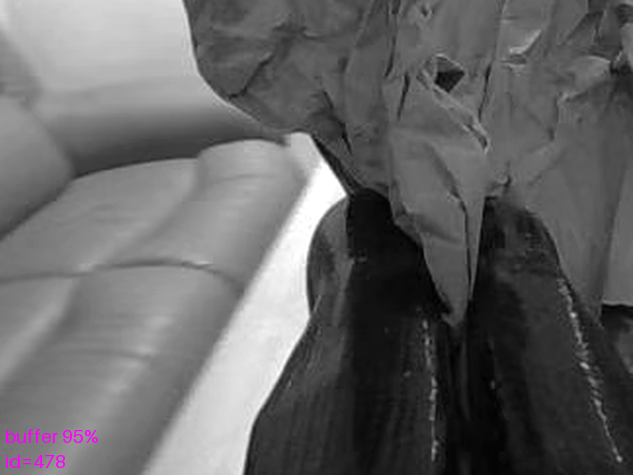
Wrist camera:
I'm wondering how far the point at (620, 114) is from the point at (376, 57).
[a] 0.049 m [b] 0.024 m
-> a
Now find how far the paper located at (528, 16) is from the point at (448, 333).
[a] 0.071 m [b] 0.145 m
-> a
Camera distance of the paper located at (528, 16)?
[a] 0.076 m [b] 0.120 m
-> b
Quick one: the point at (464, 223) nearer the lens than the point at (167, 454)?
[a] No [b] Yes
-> b
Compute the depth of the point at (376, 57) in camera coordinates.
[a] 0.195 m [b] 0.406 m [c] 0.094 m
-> c
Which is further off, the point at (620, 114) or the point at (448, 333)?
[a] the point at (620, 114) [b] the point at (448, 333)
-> a
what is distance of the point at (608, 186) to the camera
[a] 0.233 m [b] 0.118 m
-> b
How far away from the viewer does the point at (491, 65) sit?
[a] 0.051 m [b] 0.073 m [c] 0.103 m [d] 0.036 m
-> c
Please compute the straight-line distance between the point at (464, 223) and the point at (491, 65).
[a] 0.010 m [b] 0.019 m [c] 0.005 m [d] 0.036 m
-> d
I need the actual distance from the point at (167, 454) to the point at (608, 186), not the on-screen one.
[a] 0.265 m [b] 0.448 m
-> a
